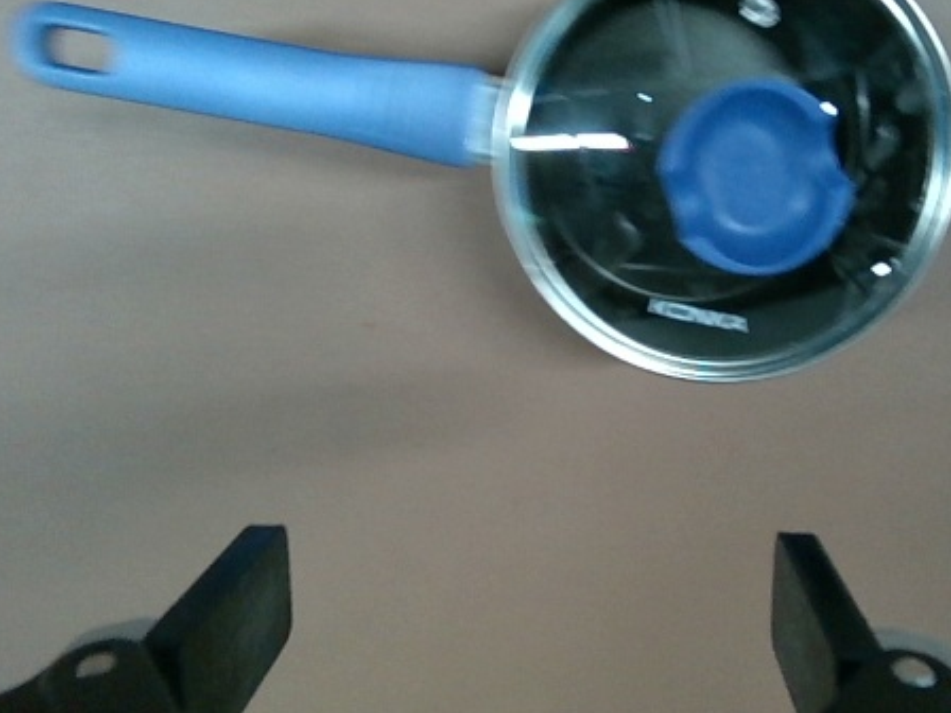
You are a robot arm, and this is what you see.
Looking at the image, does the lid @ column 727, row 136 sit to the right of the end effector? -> yes
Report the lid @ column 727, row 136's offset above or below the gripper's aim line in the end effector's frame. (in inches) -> It's 3.7 in up.
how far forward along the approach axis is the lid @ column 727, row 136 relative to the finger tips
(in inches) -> I'd say 4.2 in.
